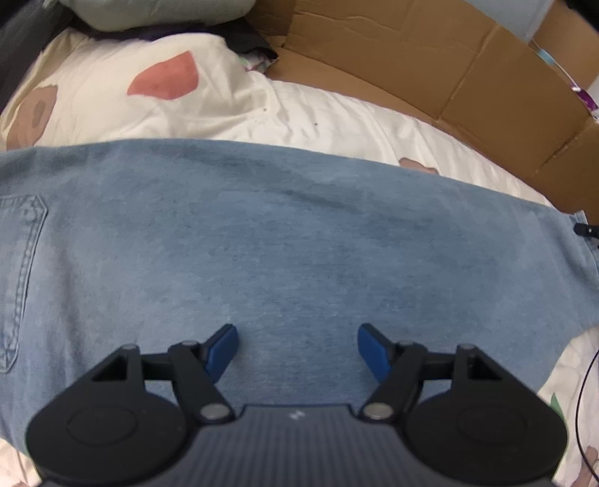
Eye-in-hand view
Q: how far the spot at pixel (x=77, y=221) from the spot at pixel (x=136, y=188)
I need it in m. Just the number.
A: 0.057
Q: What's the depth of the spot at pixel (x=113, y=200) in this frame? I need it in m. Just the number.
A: 0.176
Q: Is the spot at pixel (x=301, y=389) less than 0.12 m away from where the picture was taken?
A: no
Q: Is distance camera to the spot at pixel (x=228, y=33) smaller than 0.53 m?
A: yes
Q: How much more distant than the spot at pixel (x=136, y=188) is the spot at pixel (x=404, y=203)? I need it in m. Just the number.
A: 0.060
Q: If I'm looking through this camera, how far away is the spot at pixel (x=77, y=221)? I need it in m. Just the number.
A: 0.162
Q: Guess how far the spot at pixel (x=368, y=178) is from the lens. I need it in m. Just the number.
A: 0.241
